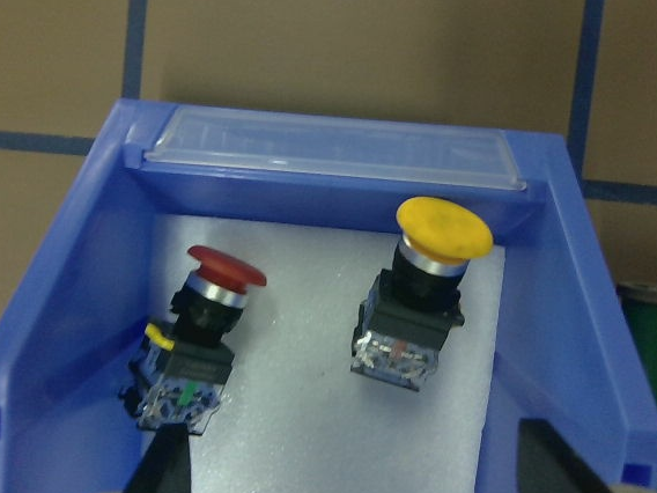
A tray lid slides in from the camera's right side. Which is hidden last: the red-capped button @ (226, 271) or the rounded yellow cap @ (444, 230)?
The red-capped button.
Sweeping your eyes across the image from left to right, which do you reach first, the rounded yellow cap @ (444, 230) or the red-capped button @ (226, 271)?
The red-capped button.
